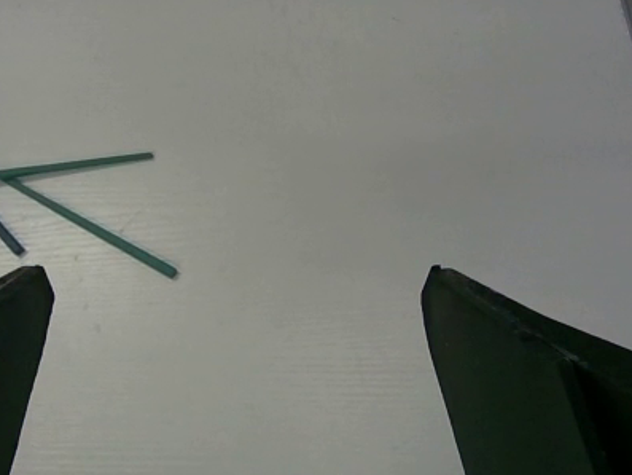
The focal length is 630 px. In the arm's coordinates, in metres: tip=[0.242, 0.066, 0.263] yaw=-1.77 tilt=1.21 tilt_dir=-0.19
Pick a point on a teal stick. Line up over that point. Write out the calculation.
Teal stick: at (161, 266)
Where the gripper would land: (245, 372)
Offset right in the picture ≈ -0.057 m
Offset up in the picture ≈ 0.068 m
Picture right, in the arm's axes = (cos(yaw), sin(yaw)) = (cos(-1.77), sin(-1.77)) = (-0.198, -0.980)
Picture up, in the arm's axes = (-sin(yaw), cos(yaw)) = (0.980, -0.198)
Move = offset right * picture right + offset up * picture up = -0.057 * (-0.198, -0.980) + 0.068 * (0.980, -0.198) = (0.078, 0.042) m
Target = tip + move = (0.242, 0.066) + (0.078, 0.042) = (0.320, 0.108) m
Distance to move = sqrt(0.078^2 + 0.042^2) = 0.089 m
Lined up already (within 0.02 m)? 0.089 >= 0.02, so no
